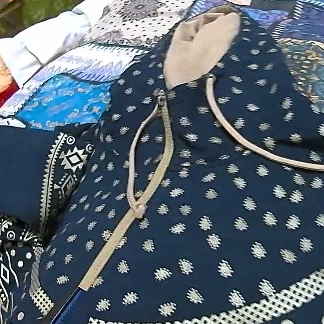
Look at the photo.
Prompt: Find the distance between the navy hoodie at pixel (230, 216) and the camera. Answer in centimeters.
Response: The depth is 21.8 centimeters.

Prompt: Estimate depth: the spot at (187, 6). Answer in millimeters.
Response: About 553 millimeters.

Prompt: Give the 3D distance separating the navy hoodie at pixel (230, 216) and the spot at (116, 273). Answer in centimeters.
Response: It comes to 10.3 centimeters.

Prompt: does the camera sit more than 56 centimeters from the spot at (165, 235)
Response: no

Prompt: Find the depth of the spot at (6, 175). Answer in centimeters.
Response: Somewhere near 34.6 centimeters.

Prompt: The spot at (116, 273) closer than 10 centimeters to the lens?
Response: no

